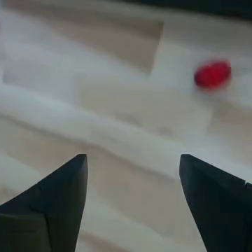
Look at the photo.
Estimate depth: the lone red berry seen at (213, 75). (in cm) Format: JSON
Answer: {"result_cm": 15.7}
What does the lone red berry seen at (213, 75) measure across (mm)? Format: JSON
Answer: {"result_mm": 25}
